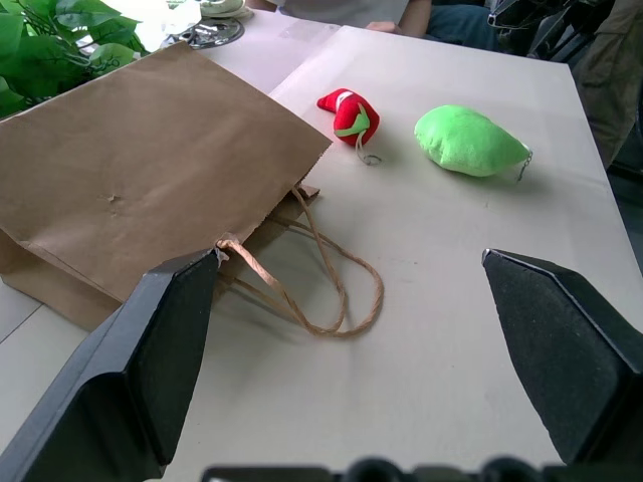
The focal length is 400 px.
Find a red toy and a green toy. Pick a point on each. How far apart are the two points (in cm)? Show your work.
Red toy: at (350, 113), depth: about 38.6 cm
Green toy: at (467, 140), depth: about 35.5 cm
Offset across the image: about 10.8 cm
Depth offset = 38.6 - 35.5 = 3.1 cm
Total distance = sqrt(offset across the image^2 + depth offset^2) = sqrt(10.8^2 + 3.1^2) = 11.2 cm
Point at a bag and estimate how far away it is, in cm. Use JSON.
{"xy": [141, 191], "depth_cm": 24.5}
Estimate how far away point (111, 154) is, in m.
0.251
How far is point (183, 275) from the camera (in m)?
0.079
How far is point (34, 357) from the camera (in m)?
0.221
